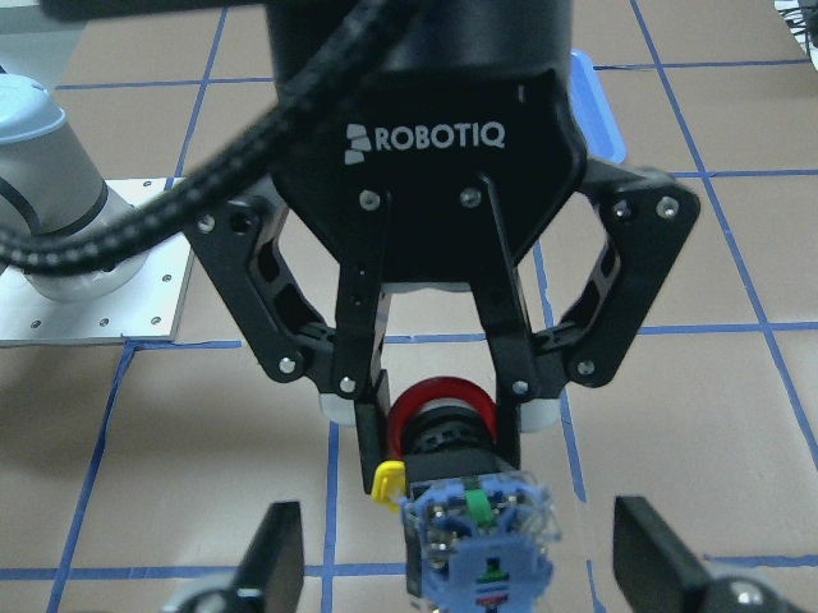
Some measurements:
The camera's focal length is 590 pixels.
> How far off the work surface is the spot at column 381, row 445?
399 mm
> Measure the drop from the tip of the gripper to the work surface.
415 mm
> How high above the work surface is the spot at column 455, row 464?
426 mm
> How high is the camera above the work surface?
581 mm
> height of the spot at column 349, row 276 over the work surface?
451 mm
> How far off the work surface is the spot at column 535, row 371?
427 mm
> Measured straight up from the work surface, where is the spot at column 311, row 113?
506 mm
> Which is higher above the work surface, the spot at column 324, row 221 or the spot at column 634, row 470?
the spot at column 324, row 221
